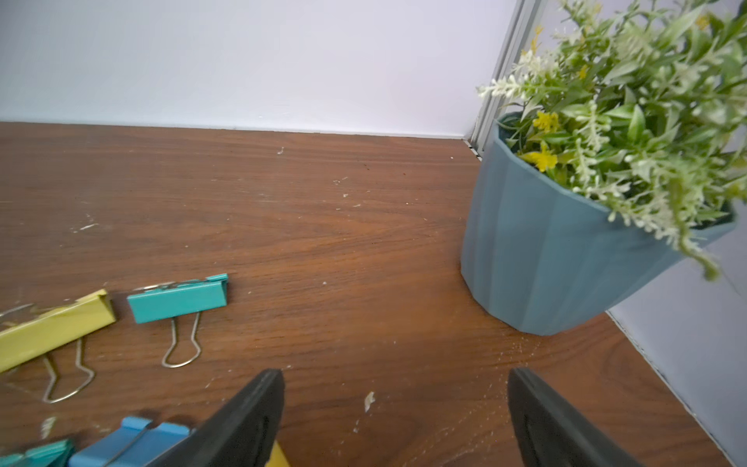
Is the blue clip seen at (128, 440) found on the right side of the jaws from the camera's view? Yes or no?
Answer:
no
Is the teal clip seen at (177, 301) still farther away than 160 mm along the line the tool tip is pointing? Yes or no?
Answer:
no
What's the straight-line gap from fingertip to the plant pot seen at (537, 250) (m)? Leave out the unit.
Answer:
0.121
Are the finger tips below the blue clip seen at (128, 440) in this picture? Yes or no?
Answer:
no
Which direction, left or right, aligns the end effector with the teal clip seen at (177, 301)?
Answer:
left
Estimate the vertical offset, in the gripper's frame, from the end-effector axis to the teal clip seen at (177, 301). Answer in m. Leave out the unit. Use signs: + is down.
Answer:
0.033
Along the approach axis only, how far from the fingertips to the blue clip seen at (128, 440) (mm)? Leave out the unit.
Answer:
9
